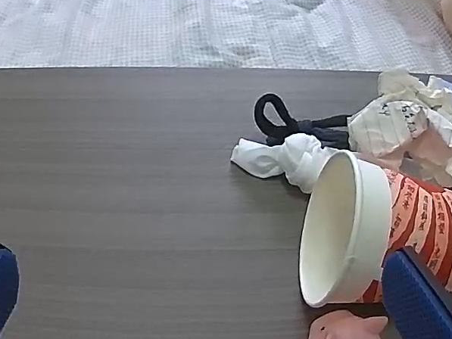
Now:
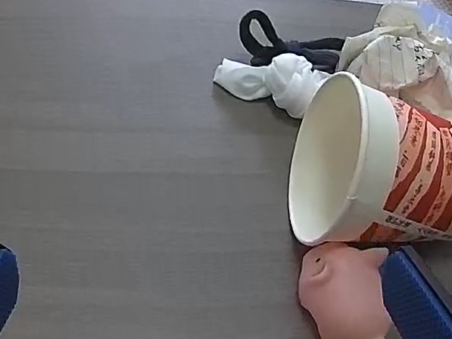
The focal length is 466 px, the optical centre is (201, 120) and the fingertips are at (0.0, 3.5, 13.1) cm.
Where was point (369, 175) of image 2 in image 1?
[365, 237]
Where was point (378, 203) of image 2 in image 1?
[376, 261]
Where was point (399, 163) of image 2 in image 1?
[393, 225]
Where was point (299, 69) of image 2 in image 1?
[309, 148]
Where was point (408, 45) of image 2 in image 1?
[396, 108]
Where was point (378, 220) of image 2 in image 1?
[377, 277]
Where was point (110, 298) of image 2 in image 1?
out of view
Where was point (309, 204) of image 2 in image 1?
[314, 268]
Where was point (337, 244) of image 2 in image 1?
[341, 309]
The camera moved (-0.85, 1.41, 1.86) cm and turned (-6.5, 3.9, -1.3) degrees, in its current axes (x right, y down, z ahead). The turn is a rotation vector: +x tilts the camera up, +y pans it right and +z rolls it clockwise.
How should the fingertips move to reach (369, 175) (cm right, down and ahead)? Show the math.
Match in image 1: (365, 237)
Lens distortion: too large to triangulate
Estimated depth: about 15.9 cm
Right of the camera: about 6.1 cm
Down from the camera: about 2.0 cm
Offset = (right, down, depth) - fingertips = (6.1, 2.0, 15.9) - (0.0, 3.5, 13.1) = (6.1, -1.5, 2.8) cm
Between the fingers? no
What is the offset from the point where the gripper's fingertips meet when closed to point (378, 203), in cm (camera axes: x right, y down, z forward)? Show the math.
Match in image 1: (376, 261)
Lens distortion: too large to triangulate
Estimated depth: about 16.1 cm
Right of the camera: about 6.6 cm
Down from the camera: about 3.1 cm
Offset = (right, down, depth) - fingertips = (6.6, 3.1, 16.1) - (0.0, 3.5, 13.1) = (6.6, -0.4, 3.0) cm
Between the fingers? no
